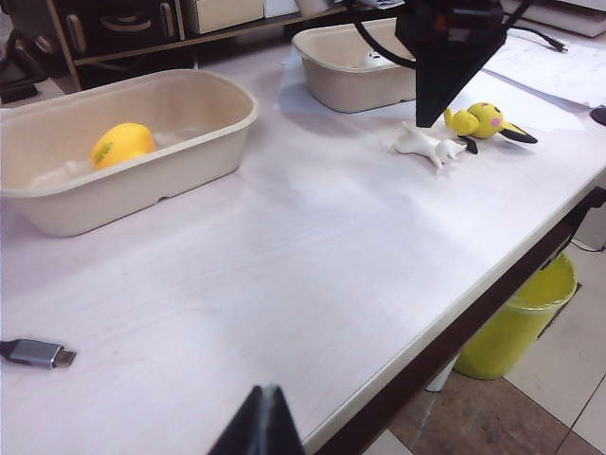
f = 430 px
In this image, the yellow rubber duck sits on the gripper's left.
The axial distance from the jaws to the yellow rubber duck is 222 millimetres.
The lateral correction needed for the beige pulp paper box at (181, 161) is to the left.
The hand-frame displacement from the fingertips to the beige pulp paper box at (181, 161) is 79 millimetres to the left, 20 millimetres down and 206 millimetres forward.
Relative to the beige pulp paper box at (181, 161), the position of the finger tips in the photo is lower.
